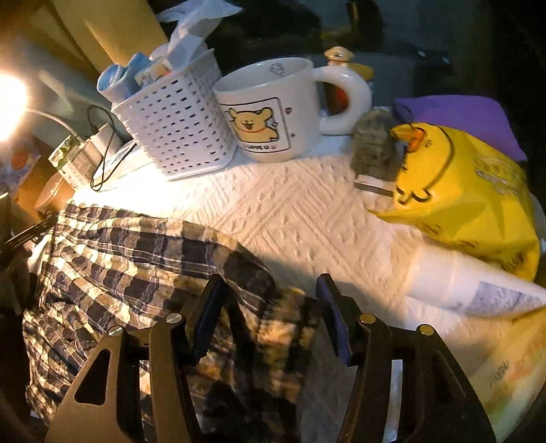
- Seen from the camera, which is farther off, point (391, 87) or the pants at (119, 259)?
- point (391, 87)
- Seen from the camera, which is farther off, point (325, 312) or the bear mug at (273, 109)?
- the bear mug at (273, 109)
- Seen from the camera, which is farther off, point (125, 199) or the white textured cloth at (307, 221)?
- point (125, 199)
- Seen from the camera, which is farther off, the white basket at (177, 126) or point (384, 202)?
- the white basket at (177, 126)
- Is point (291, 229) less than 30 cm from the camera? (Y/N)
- Y
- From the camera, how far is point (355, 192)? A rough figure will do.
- approximately 15 cm
